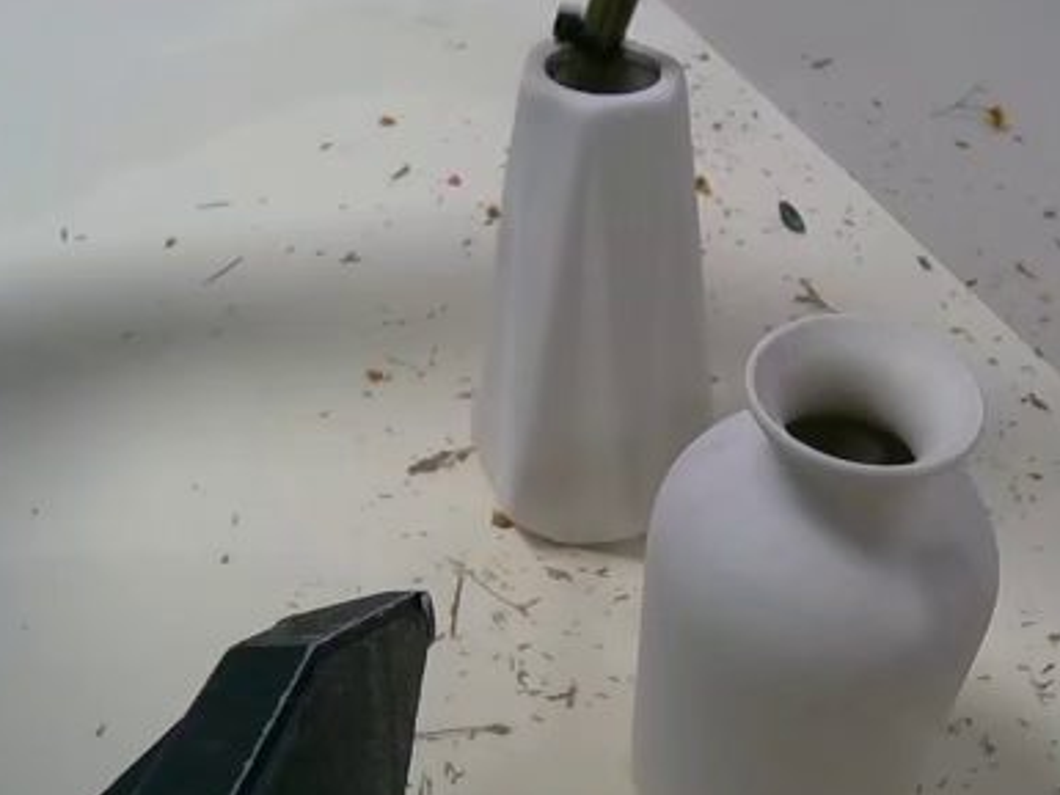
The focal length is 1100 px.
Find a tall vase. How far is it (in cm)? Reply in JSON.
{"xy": [821, 546], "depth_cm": 20.1}
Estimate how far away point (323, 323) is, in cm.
41.7
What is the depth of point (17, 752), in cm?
28.3
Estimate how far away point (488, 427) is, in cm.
34.4
